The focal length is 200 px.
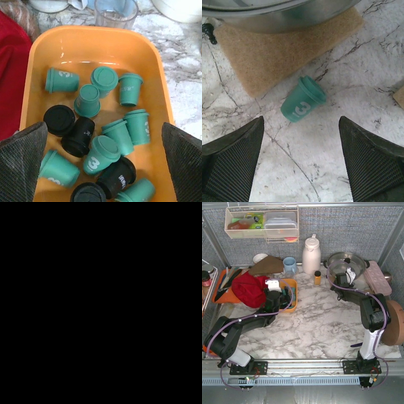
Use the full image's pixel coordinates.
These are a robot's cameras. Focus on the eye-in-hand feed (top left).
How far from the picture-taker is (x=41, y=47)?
0.830 ft

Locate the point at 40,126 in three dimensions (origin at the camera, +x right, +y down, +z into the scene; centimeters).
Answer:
(-4.1, 1.7, 13.9)

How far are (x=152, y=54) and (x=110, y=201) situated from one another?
0.19 m

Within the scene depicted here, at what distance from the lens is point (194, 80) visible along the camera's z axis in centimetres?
33.6

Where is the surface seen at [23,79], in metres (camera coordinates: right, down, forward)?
(-0.110, -0.031, 0.292)

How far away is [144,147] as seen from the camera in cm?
26.9

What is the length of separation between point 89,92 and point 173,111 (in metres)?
0.14

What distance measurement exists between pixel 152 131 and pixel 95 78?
0.10 meters

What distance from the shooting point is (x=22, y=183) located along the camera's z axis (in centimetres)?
11.0

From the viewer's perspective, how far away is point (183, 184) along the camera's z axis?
0.11m

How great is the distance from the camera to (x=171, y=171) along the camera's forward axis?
0.414 feet

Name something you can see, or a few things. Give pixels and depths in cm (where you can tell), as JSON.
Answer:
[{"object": "orange-yellow storage basket", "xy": [90, 44], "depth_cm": 28.8}, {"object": "clear cup", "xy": [117, 9]}]

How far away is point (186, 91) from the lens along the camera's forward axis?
0.33 meters

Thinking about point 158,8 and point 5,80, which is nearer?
point 5,80

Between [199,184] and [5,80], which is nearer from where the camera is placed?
[199,184]

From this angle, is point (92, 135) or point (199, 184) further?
point (92, 135)

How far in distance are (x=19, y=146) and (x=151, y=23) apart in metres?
0.35

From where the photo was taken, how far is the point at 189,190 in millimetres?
98
